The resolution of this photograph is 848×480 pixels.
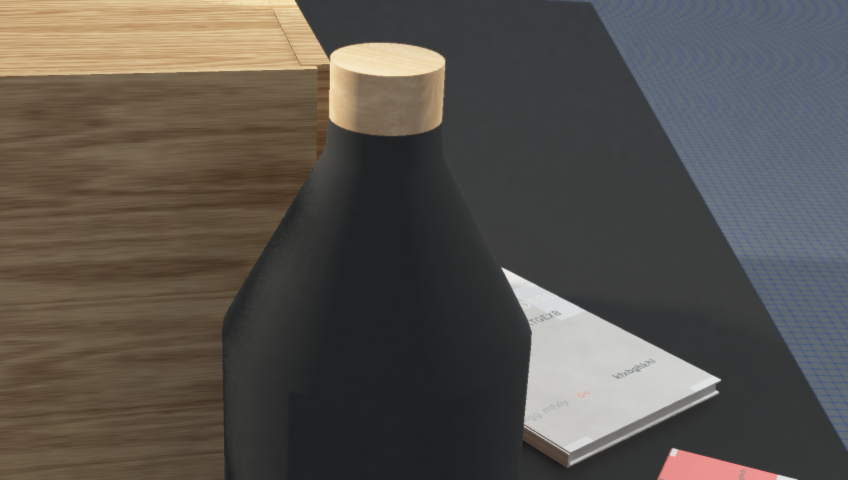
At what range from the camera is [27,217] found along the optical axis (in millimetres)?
432

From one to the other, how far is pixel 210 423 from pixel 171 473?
0.025 metres

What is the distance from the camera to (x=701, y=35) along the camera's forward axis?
420.7cm

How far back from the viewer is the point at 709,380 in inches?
31.71

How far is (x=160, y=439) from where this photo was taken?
47.7cm

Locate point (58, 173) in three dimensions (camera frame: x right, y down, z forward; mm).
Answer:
(-119, -22, 428)

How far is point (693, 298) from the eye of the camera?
93.0 cm

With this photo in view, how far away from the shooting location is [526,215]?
3.455 ft

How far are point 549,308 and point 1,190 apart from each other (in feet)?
1.680

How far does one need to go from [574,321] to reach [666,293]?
0.329 ft

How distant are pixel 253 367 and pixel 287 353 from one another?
0.012 meters

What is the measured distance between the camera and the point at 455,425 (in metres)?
0.345

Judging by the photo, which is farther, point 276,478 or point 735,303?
point 735,303

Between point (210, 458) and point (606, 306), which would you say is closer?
point (210, 458)

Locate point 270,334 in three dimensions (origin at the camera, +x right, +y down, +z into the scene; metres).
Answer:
(-0.040, 0.025, 0.347)

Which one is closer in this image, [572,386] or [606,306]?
[572,386]

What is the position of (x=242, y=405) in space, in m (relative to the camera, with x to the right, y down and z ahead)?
(-0.049, 0.045, 0.357)

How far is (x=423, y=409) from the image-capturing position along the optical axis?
0.339m

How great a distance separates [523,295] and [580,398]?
13.6 cm

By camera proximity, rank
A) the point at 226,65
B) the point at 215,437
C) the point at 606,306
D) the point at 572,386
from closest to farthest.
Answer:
the point at 226,65
the point at 215,437
the point at 572,386
the point at 606,306

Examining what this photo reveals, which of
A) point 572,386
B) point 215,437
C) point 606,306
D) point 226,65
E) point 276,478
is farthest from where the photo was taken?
point 606,306

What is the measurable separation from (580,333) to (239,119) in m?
0.460

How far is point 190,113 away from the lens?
1.411ft
